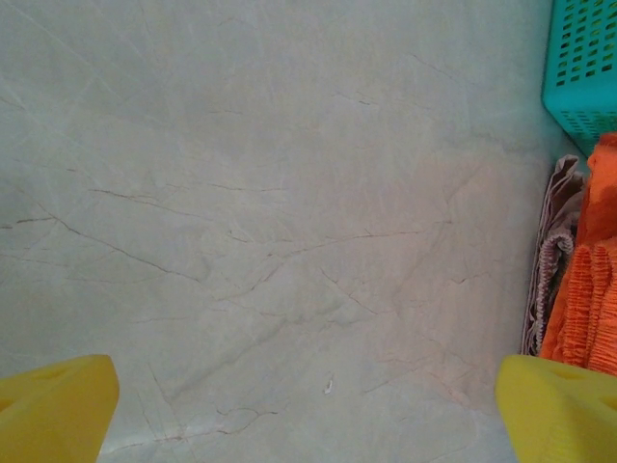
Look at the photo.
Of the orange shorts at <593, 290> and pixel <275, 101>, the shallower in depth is pixel <275, 101>.
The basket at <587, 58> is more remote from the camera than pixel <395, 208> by 4.6 inches.
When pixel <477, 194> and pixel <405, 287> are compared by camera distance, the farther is pixel <477, 194>.
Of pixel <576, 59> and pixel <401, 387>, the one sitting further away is pixel <576, 59>.
